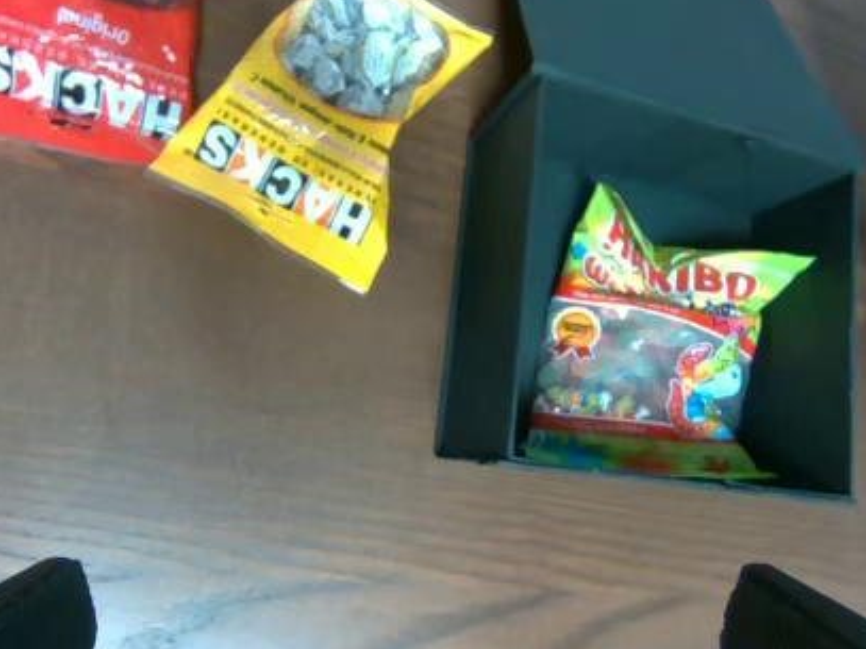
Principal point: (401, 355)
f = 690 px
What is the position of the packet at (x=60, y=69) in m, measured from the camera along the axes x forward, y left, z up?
(0.308, 0.154, 0.128)

